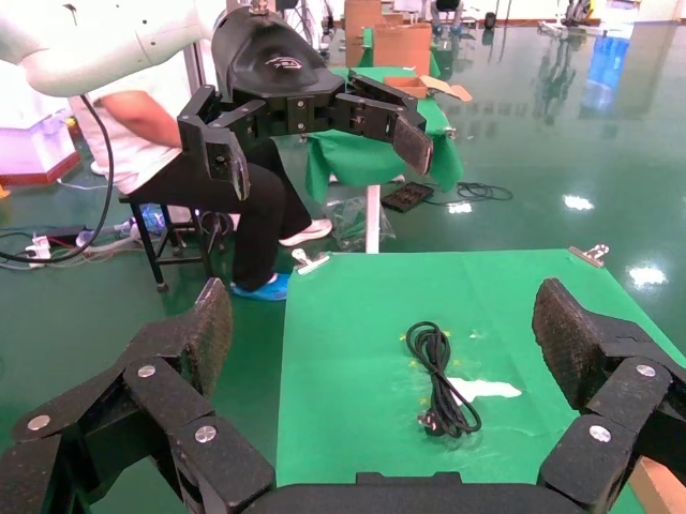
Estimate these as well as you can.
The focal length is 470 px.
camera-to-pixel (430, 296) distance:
83.4 cm
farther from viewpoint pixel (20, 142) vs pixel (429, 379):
Pixel (20, 142)
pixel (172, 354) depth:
10.6 cm
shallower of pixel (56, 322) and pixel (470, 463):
Pixel (470, 463)
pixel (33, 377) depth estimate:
162.0 cm
